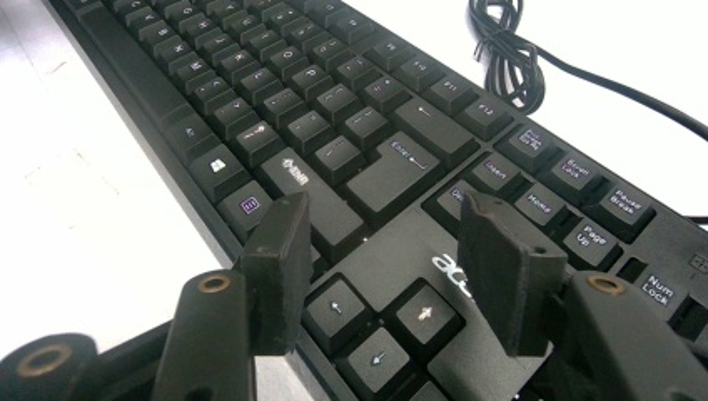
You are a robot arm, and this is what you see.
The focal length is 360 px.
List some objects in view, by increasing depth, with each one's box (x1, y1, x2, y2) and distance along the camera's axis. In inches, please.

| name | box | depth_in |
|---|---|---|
| black computer keyboard | [50, 0, 708, 399] | 6.1 |
| black coiled cable | [469, 0, 708, 140] | 7.3 |

